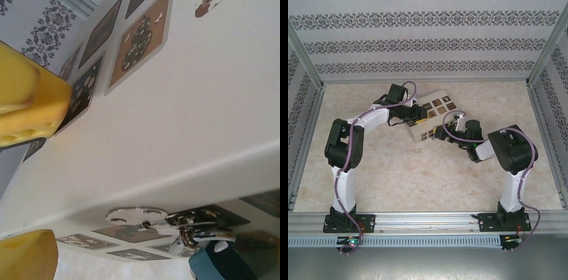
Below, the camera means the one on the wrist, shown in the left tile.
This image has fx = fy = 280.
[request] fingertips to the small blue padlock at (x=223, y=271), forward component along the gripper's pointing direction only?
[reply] 0.6 centimeters
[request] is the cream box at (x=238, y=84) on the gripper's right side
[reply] Yes
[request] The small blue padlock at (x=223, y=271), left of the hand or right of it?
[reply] Right
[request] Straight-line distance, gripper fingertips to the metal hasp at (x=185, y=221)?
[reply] 1.4 centimeters
